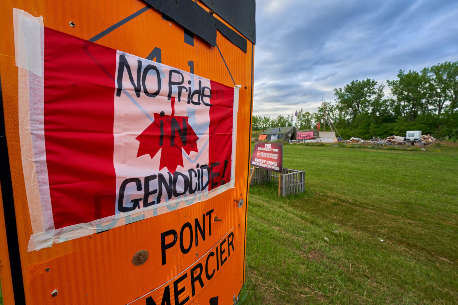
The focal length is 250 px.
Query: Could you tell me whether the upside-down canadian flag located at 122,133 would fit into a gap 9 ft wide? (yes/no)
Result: Yes.
